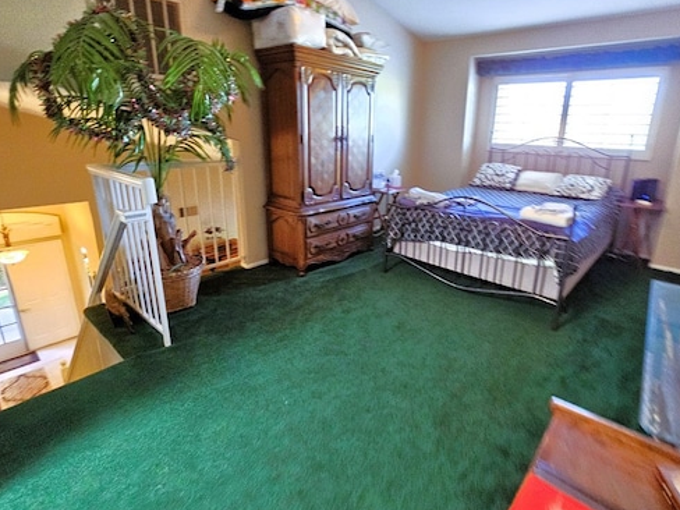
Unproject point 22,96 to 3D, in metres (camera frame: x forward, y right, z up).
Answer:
(2.11, -1.75, 0.90)

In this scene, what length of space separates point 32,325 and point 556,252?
6.78 meters

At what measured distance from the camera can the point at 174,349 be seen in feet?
7.27

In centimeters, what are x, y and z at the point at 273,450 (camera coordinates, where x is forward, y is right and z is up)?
(156, -25, -79)

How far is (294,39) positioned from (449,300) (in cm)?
225

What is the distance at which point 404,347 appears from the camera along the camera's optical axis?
7.03ft

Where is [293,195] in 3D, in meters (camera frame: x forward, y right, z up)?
(2.98, -0.37, 0.51)

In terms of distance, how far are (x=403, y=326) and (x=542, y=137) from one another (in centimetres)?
301

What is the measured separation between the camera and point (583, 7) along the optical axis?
8.93ft

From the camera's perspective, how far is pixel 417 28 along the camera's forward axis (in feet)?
12.3

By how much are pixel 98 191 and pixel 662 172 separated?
4.80 meters

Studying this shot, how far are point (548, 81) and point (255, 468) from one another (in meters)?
4.35

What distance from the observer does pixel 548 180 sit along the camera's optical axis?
3407mm

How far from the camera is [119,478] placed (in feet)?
4.87

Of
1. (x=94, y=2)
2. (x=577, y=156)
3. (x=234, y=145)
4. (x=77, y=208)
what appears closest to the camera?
(x=94, y=2)

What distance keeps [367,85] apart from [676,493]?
3190 millimetres

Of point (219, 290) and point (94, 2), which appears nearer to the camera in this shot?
point (94, 2)

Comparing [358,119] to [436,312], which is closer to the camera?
[436,312]

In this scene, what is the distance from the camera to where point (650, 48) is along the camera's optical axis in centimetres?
277

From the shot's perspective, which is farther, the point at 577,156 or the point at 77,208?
the point at 77,208

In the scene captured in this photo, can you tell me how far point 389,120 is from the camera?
3.98 m

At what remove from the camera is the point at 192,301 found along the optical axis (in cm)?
264

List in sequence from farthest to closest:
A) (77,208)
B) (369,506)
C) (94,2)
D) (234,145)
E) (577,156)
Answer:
(77,208), (577,156), (234,145), (94,2), (369,506)
